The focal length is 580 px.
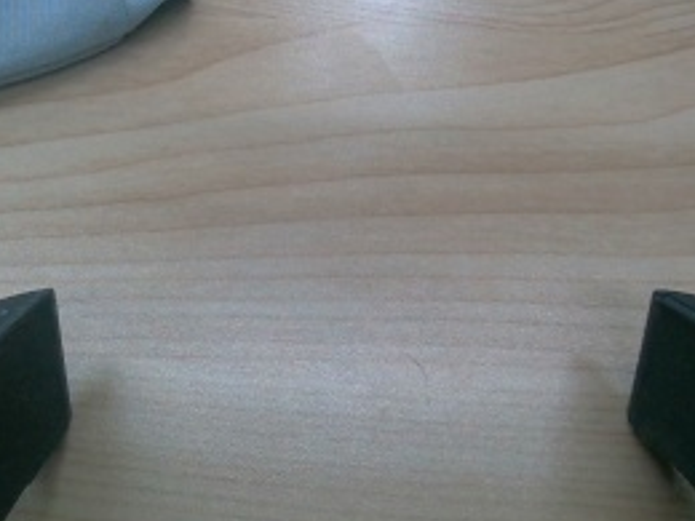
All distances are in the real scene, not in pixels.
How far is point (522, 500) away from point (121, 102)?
4.38 inches

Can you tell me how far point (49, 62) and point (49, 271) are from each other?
0.049m

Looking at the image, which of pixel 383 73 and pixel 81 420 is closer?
pixel 81 420

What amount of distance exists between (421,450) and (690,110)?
0.098 metres

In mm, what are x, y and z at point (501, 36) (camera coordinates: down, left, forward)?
(-53, -36, 143)

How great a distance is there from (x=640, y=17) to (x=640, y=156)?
0.044m

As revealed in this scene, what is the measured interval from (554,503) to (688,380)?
0.099 feet

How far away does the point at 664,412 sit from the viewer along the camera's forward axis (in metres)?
0.082

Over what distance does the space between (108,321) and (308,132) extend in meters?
0.057

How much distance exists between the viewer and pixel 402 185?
0.120 metres

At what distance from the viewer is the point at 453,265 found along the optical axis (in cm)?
11.2

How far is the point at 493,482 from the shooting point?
95 mm

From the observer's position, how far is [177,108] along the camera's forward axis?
126mm

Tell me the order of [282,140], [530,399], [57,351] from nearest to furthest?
[57,351] → [530,399] → [282,140]

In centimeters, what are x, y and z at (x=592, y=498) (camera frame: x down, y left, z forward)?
(3.8, -3.9, 9.5)

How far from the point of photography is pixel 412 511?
3.60 inches

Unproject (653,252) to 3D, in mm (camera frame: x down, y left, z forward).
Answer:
(-1, -59, 117)

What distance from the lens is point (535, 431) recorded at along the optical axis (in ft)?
0.325

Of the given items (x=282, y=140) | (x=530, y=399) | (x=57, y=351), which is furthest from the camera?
(x=282, y=140)

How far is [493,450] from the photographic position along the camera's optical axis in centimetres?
9.7

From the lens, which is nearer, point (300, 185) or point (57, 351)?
point (57, 351)

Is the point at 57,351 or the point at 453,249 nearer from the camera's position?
the point at 57,351

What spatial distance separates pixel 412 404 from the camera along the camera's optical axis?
0.326 feet
